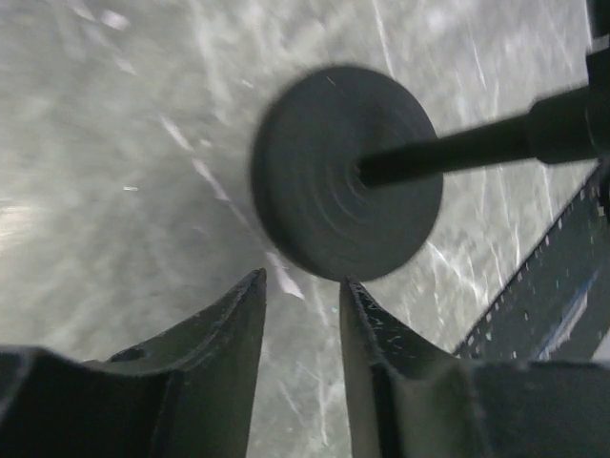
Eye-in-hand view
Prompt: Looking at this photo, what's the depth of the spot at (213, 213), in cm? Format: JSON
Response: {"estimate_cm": 19.3}

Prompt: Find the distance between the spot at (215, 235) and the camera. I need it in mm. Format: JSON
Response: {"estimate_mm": 194}

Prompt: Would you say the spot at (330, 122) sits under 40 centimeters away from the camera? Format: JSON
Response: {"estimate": true}

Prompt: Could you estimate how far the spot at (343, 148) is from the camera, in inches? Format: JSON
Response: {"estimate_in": 8.1}

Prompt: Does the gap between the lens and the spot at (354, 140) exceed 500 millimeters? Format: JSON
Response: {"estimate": false}

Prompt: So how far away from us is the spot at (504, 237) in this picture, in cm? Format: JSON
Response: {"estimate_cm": 28.5}

